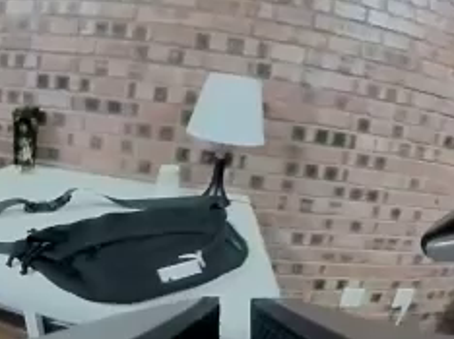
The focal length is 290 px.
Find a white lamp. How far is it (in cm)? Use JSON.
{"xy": [226, 109], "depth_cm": 71.9}
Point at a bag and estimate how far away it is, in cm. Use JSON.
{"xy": [130, 248], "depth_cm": 44.3}
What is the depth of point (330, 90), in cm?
90.0
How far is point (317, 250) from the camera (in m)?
1.006
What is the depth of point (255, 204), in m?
0.961
